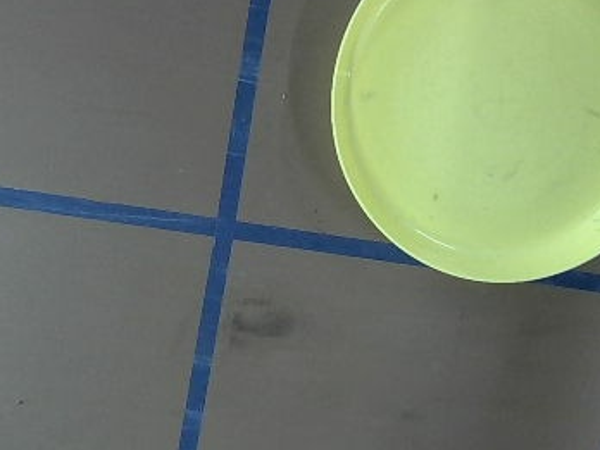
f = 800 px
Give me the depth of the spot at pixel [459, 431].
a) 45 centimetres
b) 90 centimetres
a)
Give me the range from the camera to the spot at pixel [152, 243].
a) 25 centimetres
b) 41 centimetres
b)
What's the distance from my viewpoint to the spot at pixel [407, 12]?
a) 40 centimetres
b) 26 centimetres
a)
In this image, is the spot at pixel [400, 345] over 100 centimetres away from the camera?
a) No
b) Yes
a)
